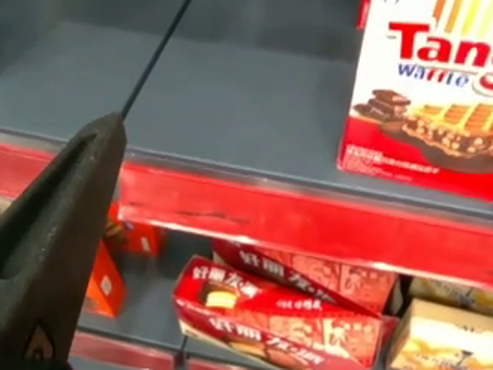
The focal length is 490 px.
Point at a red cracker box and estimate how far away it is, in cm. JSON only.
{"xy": [246, 313], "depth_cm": 58.2}
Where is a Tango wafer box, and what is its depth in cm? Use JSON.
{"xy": [492, 14], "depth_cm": 21.2}
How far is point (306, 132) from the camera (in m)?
0.339
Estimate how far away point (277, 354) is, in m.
0.612
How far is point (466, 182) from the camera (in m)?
0.298
